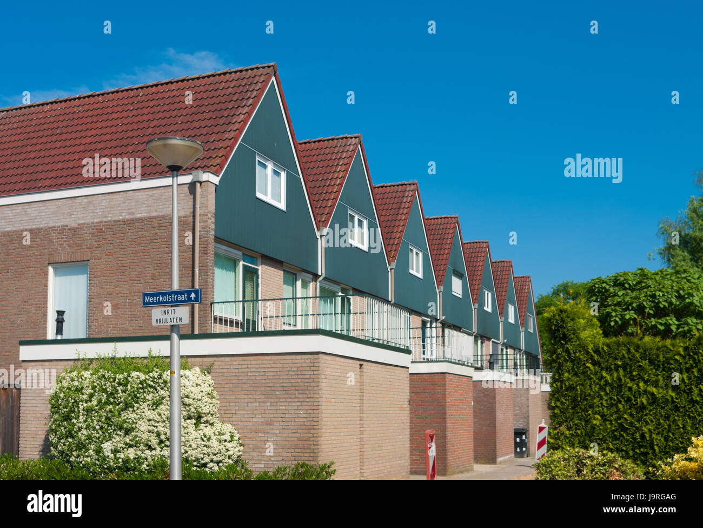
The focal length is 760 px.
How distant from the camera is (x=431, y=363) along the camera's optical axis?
23219 millimetres

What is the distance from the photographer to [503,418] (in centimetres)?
2977

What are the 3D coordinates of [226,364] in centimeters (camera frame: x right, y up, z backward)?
(-256, -206, -1563)

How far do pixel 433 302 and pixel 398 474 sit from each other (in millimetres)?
13573

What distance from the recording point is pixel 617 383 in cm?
1633

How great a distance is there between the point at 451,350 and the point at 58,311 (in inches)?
509

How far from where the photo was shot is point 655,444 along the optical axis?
15.7m

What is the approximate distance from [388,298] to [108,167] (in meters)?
11.6

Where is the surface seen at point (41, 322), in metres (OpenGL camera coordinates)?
(-7.65, -1.45, -18.78)

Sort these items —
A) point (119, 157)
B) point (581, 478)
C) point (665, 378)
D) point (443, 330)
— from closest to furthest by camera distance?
1. point (581, 478)
2. point (665, 378)
3. point (119, 157)
4. point (443, 330)

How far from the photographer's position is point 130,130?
1986cm

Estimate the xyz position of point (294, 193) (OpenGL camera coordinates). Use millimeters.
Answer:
(-1580, 1954, -21047)

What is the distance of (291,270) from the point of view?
21094mm

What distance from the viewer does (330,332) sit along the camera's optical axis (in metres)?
15.3

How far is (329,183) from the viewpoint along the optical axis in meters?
23.8

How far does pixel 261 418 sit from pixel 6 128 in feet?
42.6

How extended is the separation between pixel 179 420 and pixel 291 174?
11.1m

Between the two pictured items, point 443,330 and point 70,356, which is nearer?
point 70,356

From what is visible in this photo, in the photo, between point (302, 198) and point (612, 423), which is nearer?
point (612, 423)

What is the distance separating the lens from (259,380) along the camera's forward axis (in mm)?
15336

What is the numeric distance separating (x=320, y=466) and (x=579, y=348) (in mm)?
6333

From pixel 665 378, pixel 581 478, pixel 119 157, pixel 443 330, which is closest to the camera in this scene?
pixel 581 478

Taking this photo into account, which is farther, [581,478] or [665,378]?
[665,378]
